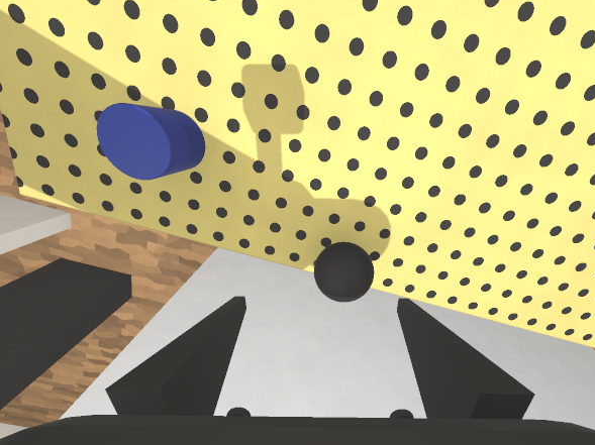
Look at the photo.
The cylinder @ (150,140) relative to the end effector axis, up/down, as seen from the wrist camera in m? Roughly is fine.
up 0.07m
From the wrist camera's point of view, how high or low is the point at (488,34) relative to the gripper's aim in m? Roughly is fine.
up 0.13m
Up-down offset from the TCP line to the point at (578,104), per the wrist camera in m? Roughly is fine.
up 0.09m
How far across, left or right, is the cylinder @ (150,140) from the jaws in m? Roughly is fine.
left 0.09m
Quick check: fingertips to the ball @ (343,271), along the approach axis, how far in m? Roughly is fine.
0.04m
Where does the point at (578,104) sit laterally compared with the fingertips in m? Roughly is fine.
right 0.16m
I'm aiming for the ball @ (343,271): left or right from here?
right
